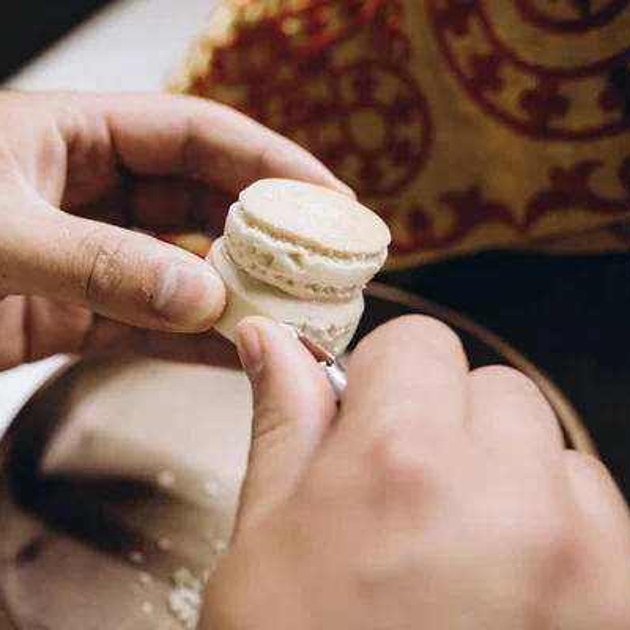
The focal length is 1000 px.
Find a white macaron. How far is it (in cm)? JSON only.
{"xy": [300, 259], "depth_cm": 24.5}
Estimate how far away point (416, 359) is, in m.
0.213
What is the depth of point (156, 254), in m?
0.253
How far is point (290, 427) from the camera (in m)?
0.210
